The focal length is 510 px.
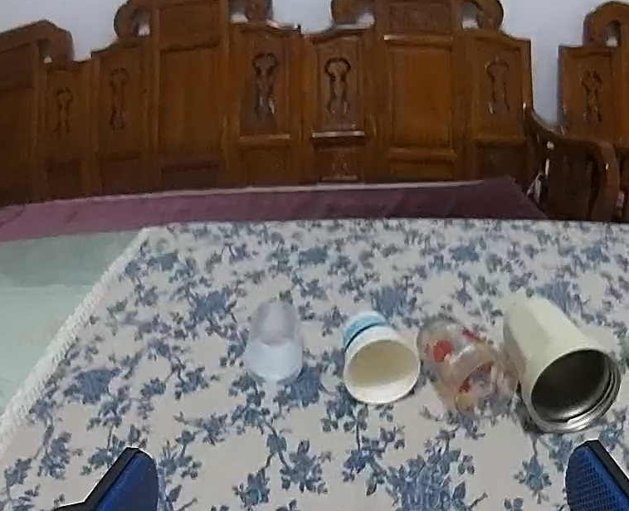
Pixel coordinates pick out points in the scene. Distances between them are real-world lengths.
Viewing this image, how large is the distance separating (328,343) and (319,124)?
108.0 centimetres

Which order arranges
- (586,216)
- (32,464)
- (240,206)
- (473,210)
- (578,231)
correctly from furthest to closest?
(240,206)
(473,210)
(586,216)
(578,231)
(32,464)

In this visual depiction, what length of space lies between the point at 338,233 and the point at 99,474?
570 mm

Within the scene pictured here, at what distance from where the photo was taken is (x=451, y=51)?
144.6 cm

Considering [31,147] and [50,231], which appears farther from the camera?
[31,147]

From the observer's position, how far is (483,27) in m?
1.425

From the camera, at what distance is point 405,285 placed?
0.685 m

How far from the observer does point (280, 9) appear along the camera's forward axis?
1489 millimetres

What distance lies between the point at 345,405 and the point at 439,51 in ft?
4.259

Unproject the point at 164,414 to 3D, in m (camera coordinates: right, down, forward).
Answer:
(-0.149, 0.152, 0.467)

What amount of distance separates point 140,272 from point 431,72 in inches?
43.58

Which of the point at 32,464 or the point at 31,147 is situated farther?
the point at 31,147

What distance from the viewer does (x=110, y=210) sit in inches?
56.12

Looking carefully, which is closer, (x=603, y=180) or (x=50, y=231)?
(x=603, y=180)

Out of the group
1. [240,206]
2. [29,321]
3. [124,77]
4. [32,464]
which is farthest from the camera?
[124,77]

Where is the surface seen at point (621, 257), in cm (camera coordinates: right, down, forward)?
(51.4, -0.7, 74.6)

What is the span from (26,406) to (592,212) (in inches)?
42.84

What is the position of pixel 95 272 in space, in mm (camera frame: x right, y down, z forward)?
(-359, 21, 783)

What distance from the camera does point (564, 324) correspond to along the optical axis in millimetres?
430

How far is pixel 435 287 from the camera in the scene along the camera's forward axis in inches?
26.61

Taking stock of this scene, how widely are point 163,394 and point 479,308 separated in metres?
0.394

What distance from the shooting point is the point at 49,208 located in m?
1.514

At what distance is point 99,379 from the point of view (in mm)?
520
